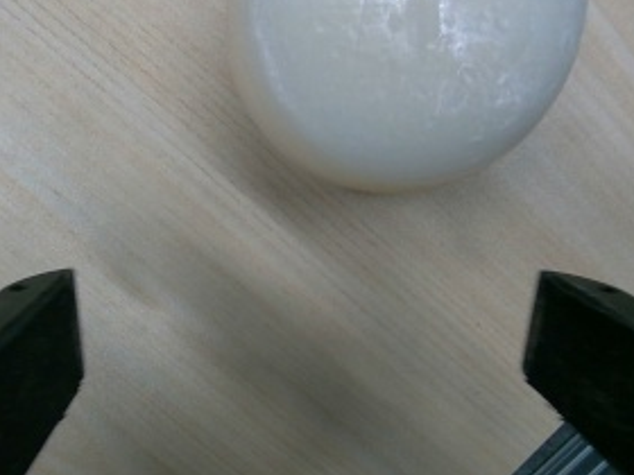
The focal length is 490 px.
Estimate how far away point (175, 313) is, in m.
0.13
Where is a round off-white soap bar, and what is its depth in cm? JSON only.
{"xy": [399, 80], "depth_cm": 8.5}
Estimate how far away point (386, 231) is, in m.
0.13
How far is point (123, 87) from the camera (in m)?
0.12
